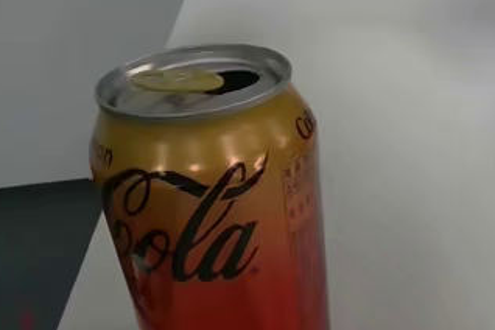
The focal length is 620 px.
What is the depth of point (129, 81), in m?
0.17
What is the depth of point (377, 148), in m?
0.39
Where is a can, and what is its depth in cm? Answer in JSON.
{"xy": [210, 192], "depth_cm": 15.1}
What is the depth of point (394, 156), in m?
0.38
